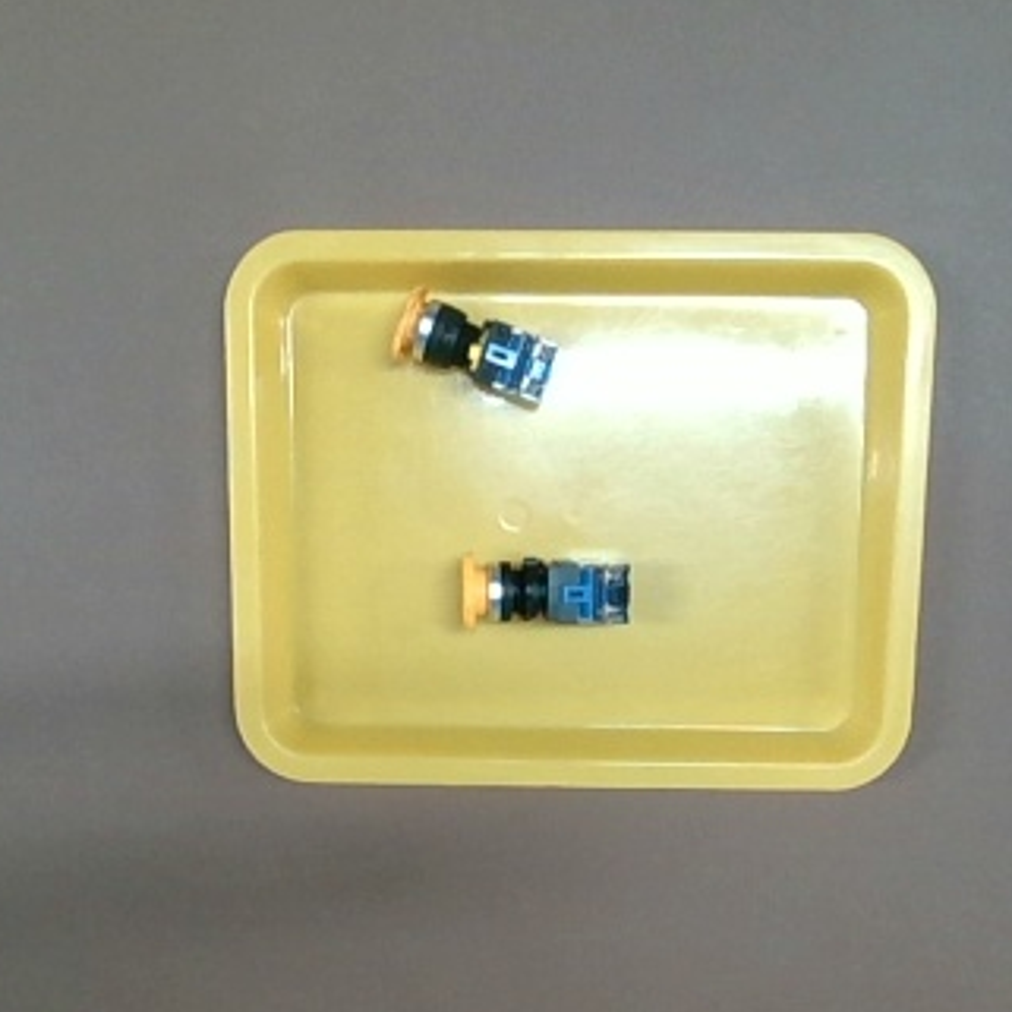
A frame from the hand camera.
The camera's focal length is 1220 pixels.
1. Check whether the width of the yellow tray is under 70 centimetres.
Yes.
